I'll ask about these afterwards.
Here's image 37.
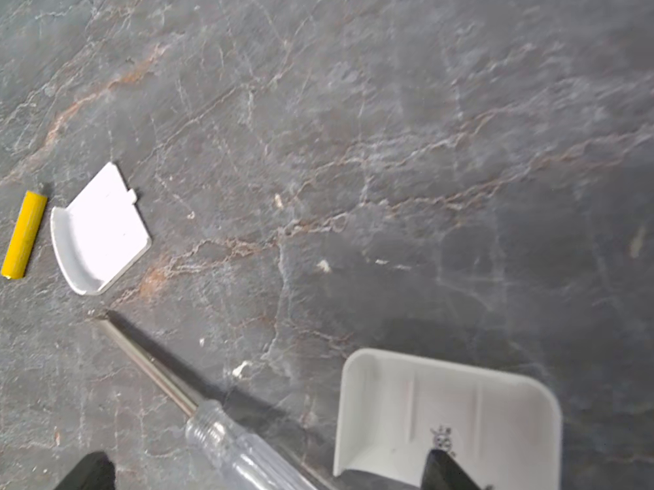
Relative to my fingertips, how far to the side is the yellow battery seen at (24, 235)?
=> Left 123 millimeters.
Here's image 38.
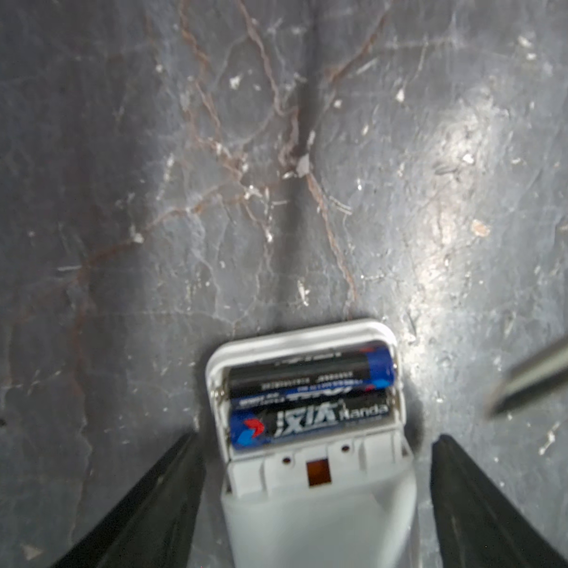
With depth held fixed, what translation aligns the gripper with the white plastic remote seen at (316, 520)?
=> Right 1 millimeter, down 3 millimeters.
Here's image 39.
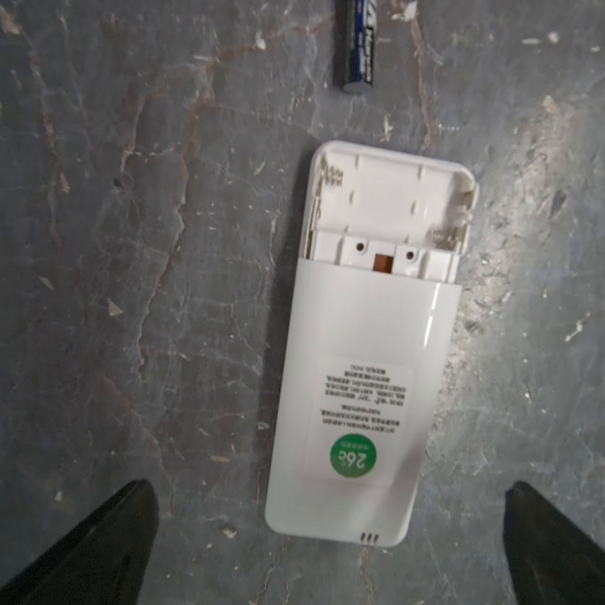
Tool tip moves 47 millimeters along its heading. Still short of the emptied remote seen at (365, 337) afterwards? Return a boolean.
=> False
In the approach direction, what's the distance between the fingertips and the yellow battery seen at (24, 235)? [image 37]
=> 142 millimeters.
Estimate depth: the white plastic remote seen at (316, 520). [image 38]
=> 83 millimeters.
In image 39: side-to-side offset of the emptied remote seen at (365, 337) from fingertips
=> Right 14 millimeters.
